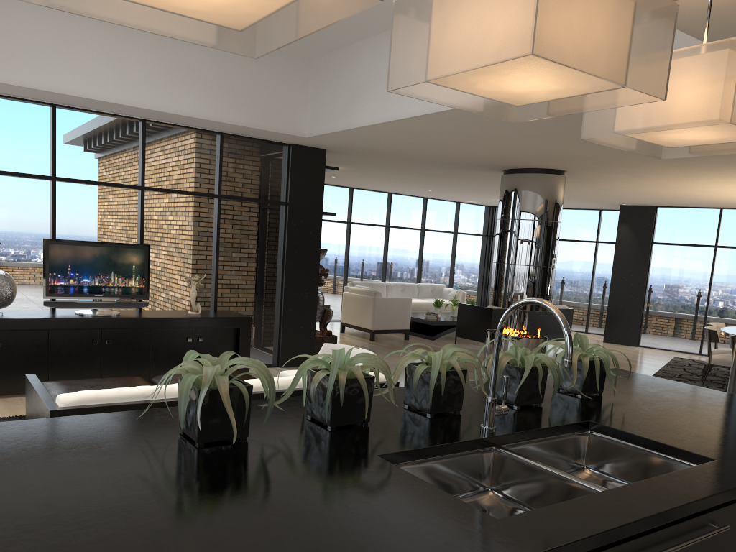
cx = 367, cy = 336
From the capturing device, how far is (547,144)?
6.40 meters

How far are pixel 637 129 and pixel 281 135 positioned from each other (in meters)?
5.45

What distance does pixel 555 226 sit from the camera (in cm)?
827

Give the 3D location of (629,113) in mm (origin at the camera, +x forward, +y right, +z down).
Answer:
(2200, 906, -775)

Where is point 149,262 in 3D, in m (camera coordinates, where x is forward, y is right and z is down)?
(6.47, -2.23, -0.76)

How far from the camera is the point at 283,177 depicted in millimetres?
7702

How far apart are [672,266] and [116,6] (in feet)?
40.9

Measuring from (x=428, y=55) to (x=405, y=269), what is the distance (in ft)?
40.6

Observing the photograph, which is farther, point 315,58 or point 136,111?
point 315,58

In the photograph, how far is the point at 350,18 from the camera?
19.0 feet

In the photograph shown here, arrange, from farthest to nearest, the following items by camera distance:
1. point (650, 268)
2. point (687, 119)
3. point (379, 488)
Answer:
point (650, 268) > point (687, 119) > point (379, 488)

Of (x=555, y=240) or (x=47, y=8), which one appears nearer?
(x=47, y=8)

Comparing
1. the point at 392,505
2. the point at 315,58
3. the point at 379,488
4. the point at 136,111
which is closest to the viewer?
the point at 392,505

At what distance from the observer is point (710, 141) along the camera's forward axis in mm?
2367

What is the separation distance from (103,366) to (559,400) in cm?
500

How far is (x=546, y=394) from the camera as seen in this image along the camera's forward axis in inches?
97.8

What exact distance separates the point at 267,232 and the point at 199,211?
867 millimetres

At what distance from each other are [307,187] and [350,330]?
4489 mm

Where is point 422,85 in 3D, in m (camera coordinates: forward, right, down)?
(1.91, 0.17, -0.75)

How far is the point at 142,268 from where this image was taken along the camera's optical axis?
6442mm

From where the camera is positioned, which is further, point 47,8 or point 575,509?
point 47,8

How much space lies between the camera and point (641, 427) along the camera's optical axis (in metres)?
2.10

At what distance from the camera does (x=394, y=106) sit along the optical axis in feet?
18.9
